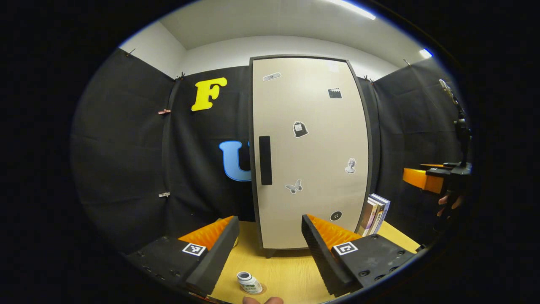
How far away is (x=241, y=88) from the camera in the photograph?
2.983 ft

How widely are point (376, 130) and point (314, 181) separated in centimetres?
98.2

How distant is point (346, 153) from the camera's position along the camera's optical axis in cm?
36.8

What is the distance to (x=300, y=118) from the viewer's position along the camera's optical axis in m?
0.384

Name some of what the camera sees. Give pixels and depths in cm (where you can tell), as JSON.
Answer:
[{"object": "bench", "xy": [287, 270]}, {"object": "coaster", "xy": [260, 290]}, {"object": "cabinet", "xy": [310, 152], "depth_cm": 38.3}]

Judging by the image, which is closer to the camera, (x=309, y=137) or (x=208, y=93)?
(x=309, y=137)

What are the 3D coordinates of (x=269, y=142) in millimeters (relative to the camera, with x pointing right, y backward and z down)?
(3, -392, -36)

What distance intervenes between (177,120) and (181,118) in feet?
0.139

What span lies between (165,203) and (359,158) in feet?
4.029

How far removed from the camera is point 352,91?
1.145 feet

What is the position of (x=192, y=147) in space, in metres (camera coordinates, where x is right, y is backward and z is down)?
(-0.561, -0.875, -0.047)

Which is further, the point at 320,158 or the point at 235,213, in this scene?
the point at 235,213

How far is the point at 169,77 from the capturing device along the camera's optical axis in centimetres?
80.0

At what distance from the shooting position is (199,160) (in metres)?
0.880

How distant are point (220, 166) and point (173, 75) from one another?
118.6cm

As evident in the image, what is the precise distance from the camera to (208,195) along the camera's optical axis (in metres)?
0.877

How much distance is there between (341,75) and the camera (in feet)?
1.155
